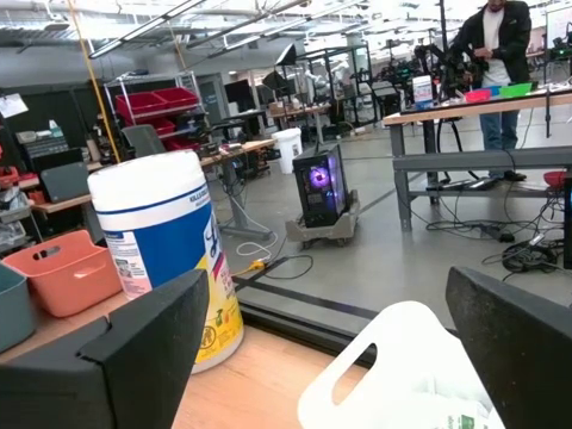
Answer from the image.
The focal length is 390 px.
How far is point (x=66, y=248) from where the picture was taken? I'd estimate 73.0 centimeters.
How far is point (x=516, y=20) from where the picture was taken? I'd estimate 169.1 centimeters.
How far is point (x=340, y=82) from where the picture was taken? I'd estimate 434.4 centimeters.
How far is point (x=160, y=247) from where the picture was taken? I'd estimate 33.4 centimeters.
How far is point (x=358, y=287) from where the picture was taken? I'd estimate 185.1 centimeters.
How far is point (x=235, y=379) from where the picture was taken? I'd estimate 38.0 centimeters.
